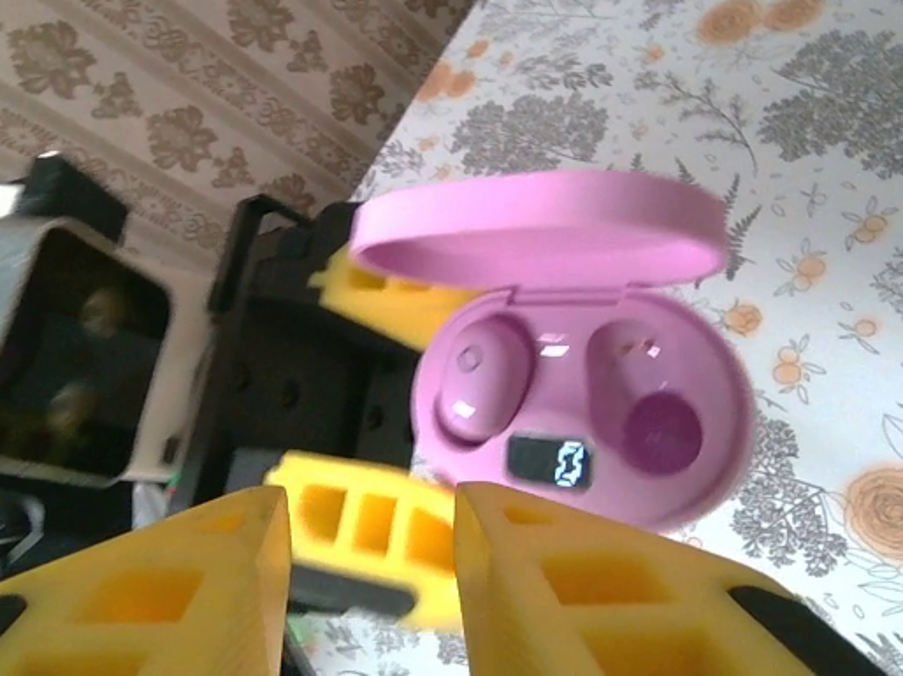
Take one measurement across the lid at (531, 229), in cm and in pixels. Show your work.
Actual span ≈ 5.3 cm
Opposite edges: (353, 229), (724, 229)
Apparent span = 724 − 353 = 371 px
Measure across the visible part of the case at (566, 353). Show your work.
Actual span ≈ 5.5 cm
Opposite edges: (414, 378), (713, 331)
Apparent span = √((713 − 414)² + (378 − 331)²) = 303 px
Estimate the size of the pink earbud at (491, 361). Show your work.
Actual span ≈ 2.2 cm
Opposite edges: (469, 441), (503, 319)
Apparent span = √((503 − 469)² + (441 − 319)²) = 127 px
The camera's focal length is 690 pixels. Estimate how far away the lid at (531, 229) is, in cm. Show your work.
Depth = focal length × actual span / apparent span = 690 × 5.3 / 371 = 9.9 cm
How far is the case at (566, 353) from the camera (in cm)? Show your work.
Depth = focal length × actual span / apparent span = 690 × 5.5 / 303 = 12.5 cm
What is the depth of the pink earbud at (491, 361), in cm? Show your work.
Depth = focal length × actual span / apparent span = 690 × 2.2 / 127 = 12.0 cm
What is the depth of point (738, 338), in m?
0.384
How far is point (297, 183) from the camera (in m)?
0.752
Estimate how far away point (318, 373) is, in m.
0.177
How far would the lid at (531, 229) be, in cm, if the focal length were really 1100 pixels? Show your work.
Depth = focal length × actual span / apparent span = 1100 × 5.3 / 371 = 15.7 cm
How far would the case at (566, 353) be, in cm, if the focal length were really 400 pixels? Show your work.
Depth = focal length × actual span / apparent span = 400 × 5.5 / 303 = 7.3 cm
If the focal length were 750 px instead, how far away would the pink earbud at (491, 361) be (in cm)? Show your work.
Depth = focal length × actual span / apparent span = 750 × 2.2 / 127 = 13.0 cm
